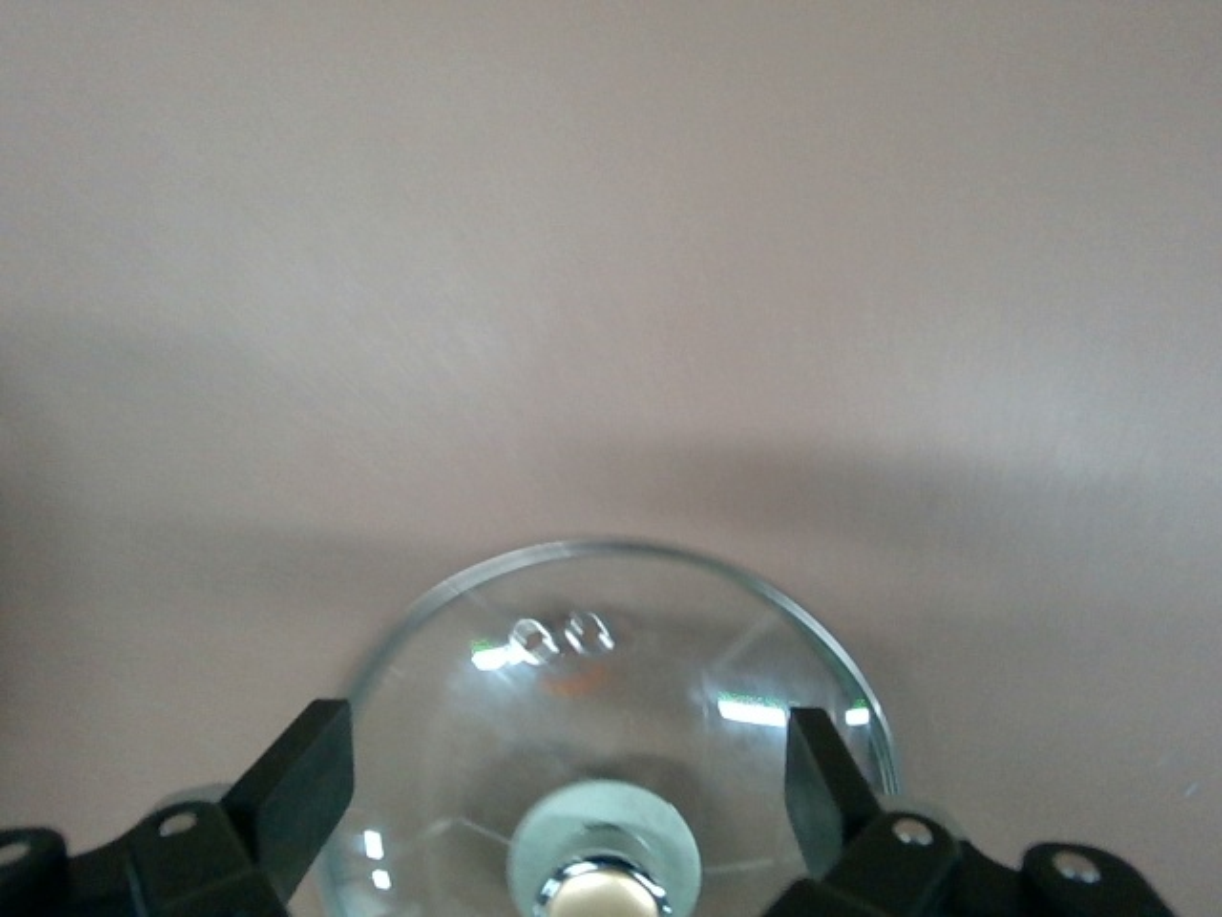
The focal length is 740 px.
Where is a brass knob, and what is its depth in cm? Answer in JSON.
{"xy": [608, 889], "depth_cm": 24.9}
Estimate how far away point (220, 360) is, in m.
0.291
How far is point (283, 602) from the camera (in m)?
0.299
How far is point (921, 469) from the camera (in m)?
0.295
